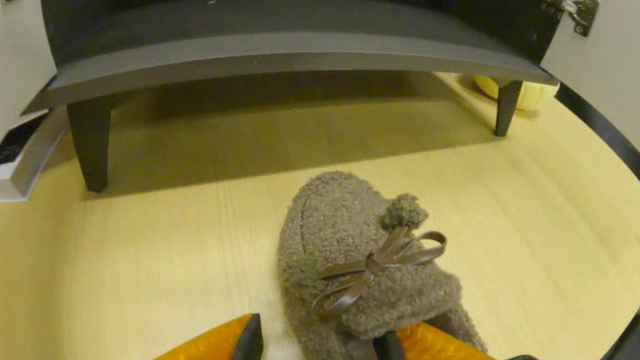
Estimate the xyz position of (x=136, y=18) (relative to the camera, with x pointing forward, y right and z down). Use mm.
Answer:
(201, -176, -177)

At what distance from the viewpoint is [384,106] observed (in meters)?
0.32

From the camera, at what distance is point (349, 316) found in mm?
107

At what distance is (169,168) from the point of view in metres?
0.23

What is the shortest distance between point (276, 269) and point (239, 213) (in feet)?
0.18

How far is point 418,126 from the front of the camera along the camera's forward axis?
0.31 metres

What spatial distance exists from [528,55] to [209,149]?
0.37 metres

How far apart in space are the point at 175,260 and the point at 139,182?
91mm

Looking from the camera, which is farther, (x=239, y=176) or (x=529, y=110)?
(x=529, y=110)

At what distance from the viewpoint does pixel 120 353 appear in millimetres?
121

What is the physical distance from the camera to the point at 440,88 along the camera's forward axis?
378mm

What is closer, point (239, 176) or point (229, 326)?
point (229, 326)

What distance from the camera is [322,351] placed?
11.3cm

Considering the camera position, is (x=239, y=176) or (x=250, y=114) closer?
(x=239, y=176)

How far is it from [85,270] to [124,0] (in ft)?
1.13

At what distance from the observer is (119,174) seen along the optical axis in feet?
0.72

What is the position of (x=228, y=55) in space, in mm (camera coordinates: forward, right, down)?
(139, -49, -76)

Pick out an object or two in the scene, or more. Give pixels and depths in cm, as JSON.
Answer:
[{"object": "shoe cabinet", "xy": [278, 35], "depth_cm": 16.9}, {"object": "yellow wooden counter", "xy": [159, 243], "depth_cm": 18.5}]
